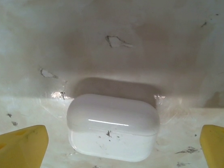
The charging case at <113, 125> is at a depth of 9.8 centimetres.
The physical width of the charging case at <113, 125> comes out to 5.9 centimetres.
